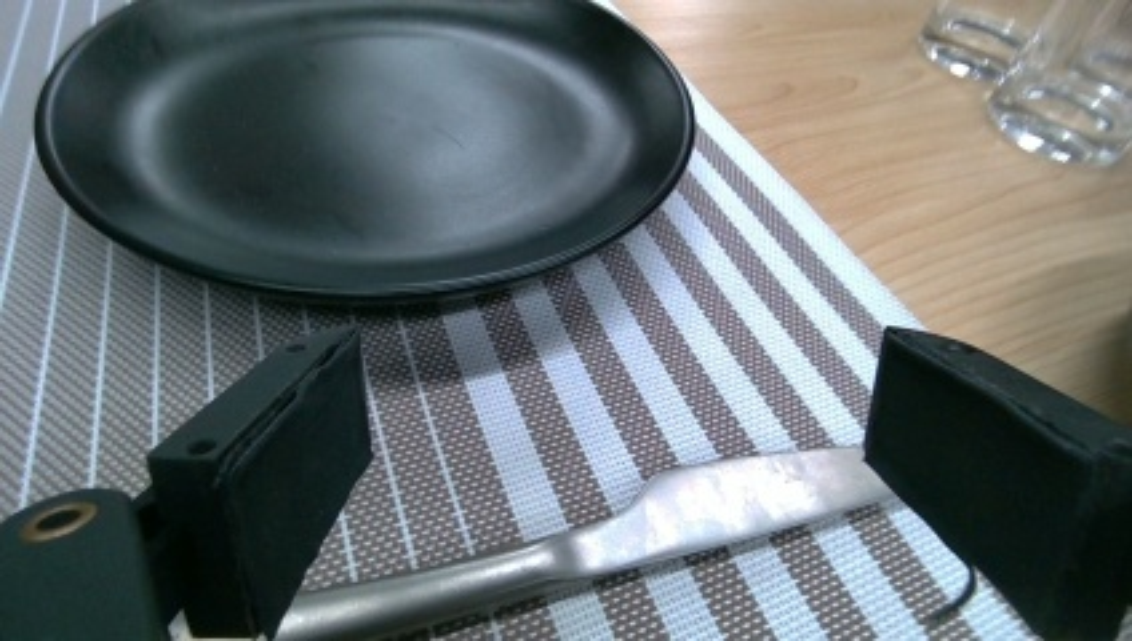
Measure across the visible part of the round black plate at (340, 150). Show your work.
Actual size: about 19.1 cm
Edges: (38, 150), (690, 150)
Size in pixels = 690 - 38 = 652 px
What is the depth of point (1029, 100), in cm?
27.2
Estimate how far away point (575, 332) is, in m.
0.176
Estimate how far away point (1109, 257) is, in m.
0.232
